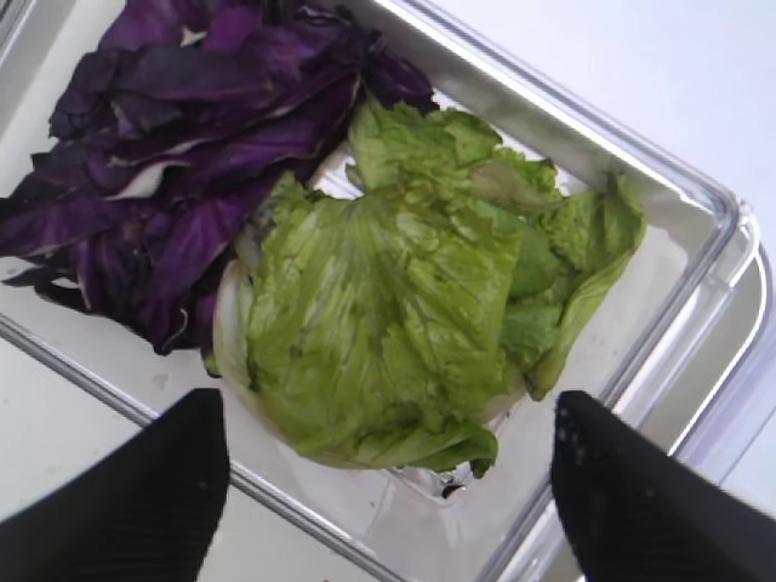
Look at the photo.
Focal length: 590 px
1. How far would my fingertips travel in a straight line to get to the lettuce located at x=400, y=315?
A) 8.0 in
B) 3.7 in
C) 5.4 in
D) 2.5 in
D) 2.5 in
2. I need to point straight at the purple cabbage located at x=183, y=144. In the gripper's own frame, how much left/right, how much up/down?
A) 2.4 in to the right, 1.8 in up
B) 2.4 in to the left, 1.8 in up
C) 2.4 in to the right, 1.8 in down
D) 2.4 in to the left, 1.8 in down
B) 2.4 in to the left, 1.8 in up
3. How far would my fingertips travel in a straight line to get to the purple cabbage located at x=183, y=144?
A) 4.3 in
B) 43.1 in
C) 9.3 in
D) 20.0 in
A) 4.3 in
